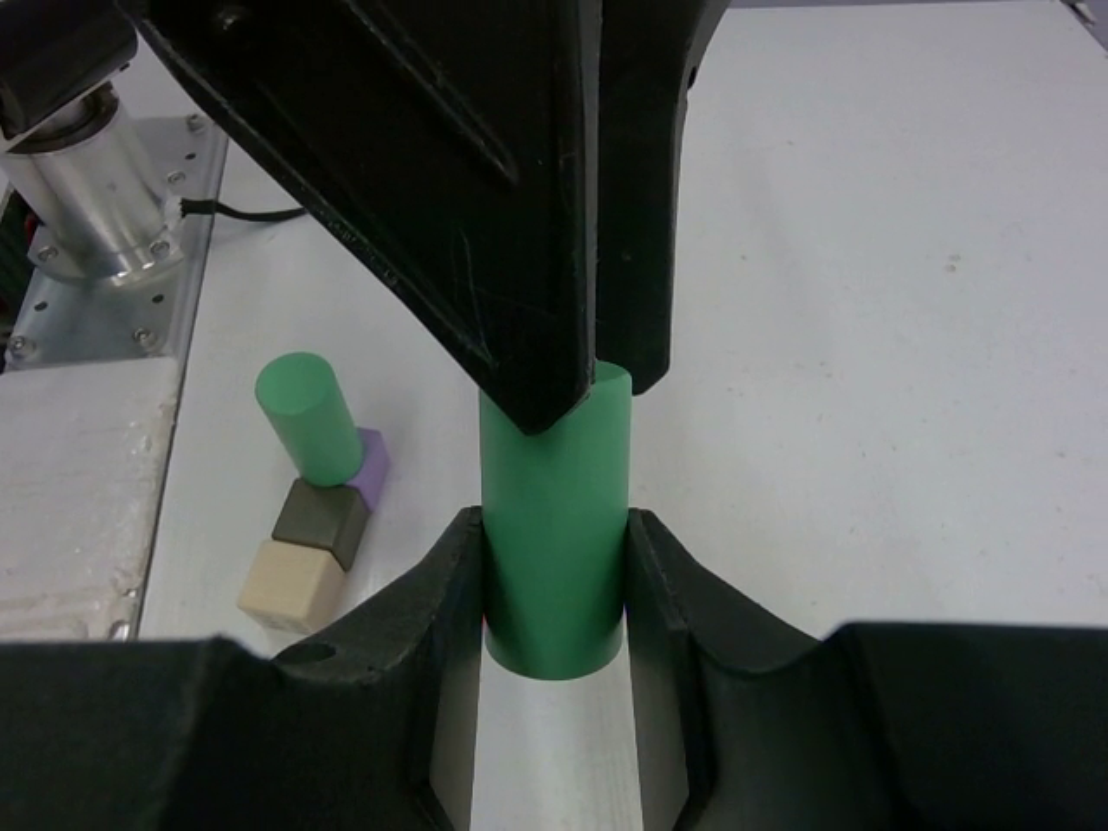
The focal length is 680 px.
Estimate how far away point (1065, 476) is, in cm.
35.8
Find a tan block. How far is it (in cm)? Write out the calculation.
Pixel: (295, 580)
Endpoints: (248, 575), (336, 600)
Size in pixels = √((336 − 248)² + (600 − 575)²) = 91 px
Real size ≈ 3.7 cm
Distance from the camera = focal length × real size / size in pixels = 680 × 3.7 / 91 = 27.6 cm
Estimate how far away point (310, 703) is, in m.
0.044
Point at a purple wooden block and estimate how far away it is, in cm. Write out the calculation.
Pixel: (367, 480)
Endpoints: (363, 497), (377, 431)
Size in pixels = √((377 − 363)² + (497 − 431)²) = 67 px
Real size ≈ 3.1 cm
Distance from the camera = focal length × real size / size in pixels = 680 × 3.1 / 67 = 31.5 cm
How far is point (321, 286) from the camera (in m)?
0.395
